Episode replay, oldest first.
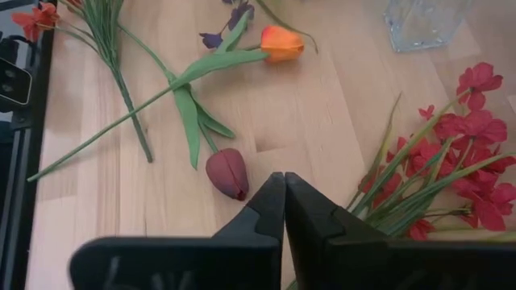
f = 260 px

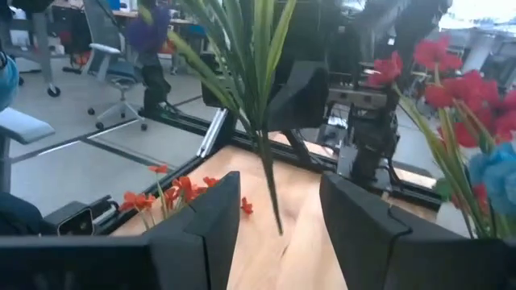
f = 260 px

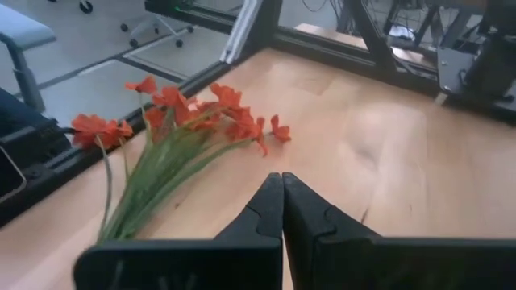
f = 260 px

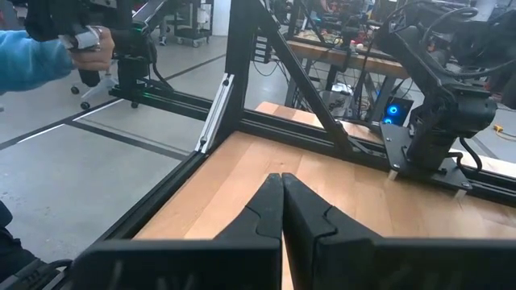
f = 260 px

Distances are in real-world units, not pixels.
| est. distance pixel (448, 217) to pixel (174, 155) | 1.584 metres |
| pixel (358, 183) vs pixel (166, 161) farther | pixel (166, 161) |
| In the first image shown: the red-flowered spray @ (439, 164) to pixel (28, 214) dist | 0.380 metres |
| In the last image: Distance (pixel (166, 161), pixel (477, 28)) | 1.601 metres |
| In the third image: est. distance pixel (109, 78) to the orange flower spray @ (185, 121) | 1.880 metres |
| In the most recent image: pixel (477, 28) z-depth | 0.346 metres |
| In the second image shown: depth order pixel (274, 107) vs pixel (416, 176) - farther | pixel (416, 176) |
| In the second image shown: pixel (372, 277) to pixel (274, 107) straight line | 0.125 metres |
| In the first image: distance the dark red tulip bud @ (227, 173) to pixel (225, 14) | 0.201 metres |
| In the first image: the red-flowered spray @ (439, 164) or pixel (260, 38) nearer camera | the red-flowered spray @ (439, 164) |
